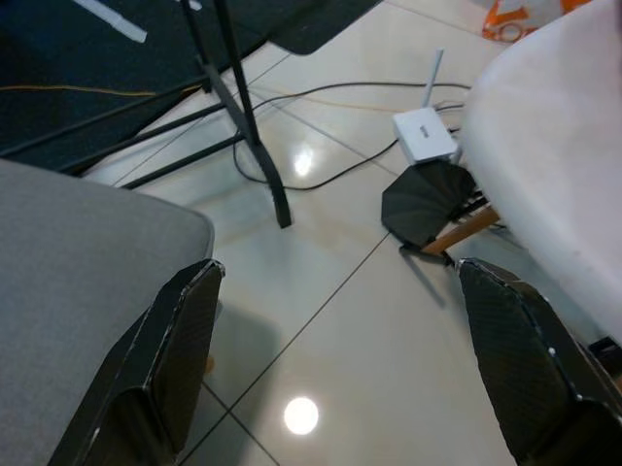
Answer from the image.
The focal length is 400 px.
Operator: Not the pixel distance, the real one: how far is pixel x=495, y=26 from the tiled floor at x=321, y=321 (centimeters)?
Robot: 94.9 cm
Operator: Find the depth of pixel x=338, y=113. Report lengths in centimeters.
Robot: 100.0 cm
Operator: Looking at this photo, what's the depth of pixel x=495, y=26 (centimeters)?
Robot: 108.0 cm
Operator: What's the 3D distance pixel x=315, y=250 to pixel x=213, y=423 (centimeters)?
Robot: 35.7 cm
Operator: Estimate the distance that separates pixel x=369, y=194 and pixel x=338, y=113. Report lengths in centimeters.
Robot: 26.8 cm
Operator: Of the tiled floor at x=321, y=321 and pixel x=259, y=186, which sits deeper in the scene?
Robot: pixel x=259, y=186
